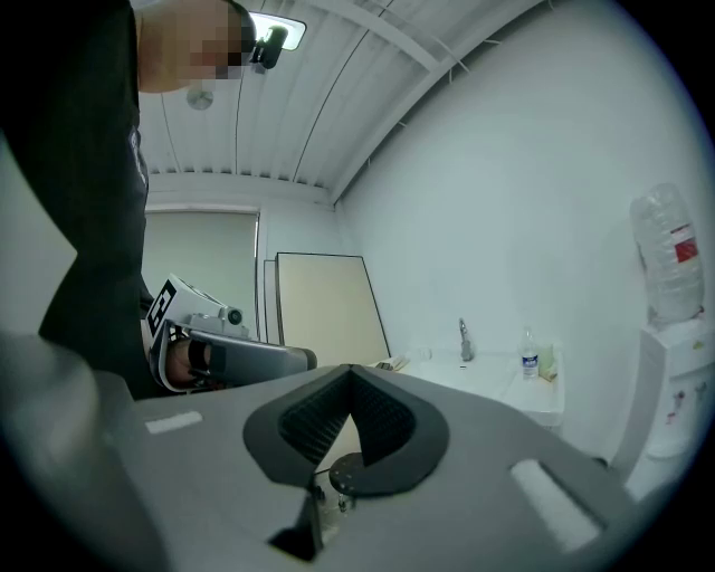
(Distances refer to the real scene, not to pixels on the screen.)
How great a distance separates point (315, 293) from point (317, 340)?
41.5 centimetres

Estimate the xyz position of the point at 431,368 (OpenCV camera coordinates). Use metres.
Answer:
(0.500, 0.563, 0.971)

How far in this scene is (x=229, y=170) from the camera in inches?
62.86

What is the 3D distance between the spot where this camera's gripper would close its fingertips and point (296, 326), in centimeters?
131.6

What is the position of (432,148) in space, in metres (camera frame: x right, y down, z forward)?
(0.603, -1.036, 1.034)

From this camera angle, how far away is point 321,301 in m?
1.49

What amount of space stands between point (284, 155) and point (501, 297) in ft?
7.90

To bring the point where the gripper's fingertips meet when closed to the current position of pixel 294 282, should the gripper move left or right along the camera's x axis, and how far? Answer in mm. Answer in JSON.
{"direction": "left", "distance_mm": 529}

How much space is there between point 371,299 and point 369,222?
84.0 cm

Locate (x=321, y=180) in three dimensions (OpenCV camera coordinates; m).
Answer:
(-0.475, -1.431, 2.148)

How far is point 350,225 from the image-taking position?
7.020 feet

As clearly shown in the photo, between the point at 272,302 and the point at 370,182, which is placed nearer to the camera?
the point at 272,302

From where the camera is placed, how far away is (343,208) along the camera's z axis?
228.9cm

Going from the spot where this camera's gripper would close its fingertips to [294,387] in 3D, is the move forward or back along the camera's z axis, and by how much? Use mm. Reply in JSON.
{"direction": "back", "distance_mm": 31}

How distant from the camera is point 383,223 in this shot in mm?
1591

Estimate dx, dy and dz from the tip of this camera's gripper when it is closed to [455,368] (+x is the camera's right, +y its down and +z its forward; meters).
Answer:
(0.598, 0.456, 0.738)

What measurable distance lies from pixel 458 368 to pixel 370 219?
157.4 centimetres

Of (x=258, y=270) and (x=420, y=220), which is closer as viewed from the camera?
(x=420, y=220)

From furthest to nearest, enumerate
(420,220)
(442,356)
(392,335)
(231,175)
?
(231,175), (392,335), (420,220), (442,356)

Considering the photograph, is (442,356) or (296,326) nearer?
(442,356)

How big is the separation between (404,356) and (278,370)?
4.202 feet

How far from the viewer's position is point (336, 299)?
5.126 ft

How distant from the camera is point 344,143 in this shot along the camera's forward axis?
1585mm

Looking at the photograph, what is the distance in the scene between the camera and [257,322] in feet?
5.16

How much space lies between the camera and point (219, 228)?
1715 millimetres

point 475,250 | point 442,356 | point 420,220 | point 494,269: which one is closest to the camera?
point 494,269

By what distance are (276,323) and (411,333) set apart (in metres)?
1.22
